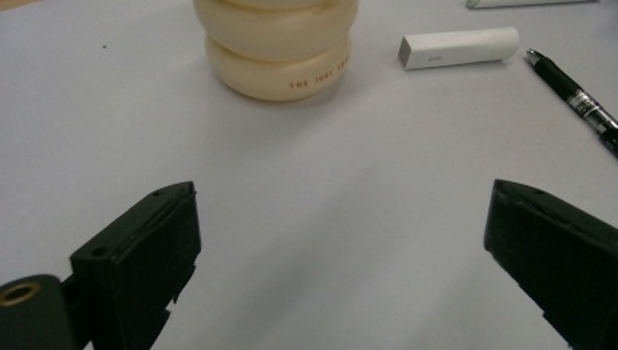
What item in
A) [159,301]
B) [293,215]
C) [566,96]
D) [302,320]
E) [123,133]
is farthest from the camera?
[566,96]

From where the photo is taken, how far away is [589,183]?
195mm

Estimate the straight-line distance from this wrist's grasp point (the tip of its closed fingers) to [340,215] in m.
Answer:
0.065

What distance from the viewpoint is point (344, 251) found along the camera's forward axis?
0.540 ft

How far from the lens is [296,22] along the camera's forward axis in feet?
0.557

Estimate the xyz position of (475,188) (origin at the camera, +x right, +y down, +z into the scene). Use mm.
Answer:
(100, 8, 189)

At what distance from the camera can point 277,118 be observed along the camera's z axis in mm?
212

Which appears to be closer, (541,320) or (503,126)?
(541,320)

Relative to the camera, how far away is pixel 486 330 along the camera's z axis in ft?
0.479

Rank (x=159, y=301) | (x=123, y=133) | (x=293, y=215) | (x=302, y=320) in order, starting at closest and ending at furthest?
(x=159, y=301)
(x=302, y=320)
(x=293, y=215)
(x=123, y=133)

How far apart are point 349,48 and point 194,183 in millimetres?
137

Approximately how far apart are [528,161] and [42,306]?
0.240 meters

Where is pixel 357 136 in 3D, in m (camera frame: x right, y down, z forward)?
(0.032, -0.025, 0.208)

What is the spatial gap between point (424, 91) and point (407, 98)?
1.7cm

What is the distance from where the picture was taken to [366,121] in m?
0.215

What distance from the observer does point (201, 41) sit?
0.835 ft

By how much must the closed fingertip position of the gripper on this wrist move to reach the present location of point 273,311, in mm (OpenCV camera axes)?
(-27, 56, 33)

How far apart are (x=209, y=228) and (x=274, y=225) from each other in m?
0.035

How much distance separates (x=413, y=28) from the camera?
0.280m

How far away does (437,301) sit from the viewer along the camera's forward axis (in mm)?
152

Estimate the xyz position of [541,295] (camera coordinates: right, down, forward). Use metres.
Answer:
(0.055, 0.028, 0.074)

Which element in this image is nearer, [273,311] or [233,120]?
[273,311]

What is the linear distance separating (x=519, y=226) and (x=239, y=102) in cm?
18.4

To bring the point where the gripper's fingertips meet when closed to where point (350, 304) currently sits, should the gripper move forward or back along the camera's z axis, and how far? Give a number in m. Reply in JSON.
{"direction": "forward", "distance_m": 0.037}

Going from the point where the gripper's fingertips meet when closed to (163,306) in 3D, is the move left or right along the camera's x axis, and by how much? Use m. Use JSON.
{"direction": "left", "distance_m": 0.043}

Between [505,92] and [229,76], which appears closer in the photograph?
[229,76]

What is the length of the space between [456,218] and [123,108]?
22.2 cm
